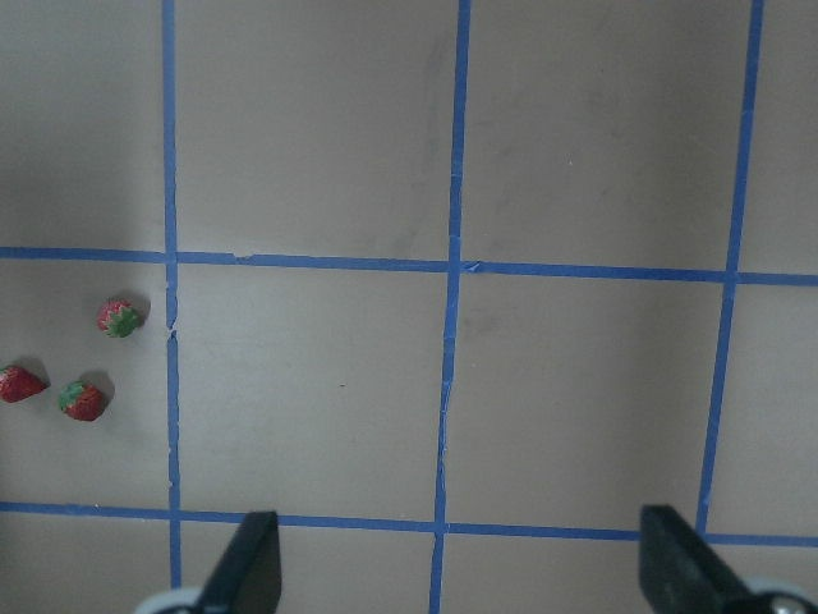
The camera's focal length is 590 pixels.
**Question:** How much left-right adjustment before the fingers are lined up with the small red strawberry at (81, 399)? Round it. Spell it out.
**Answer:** thirty centimetres to the left

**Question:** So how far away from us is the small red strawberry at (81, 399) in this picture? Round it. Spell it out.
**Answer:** fifty centimetres

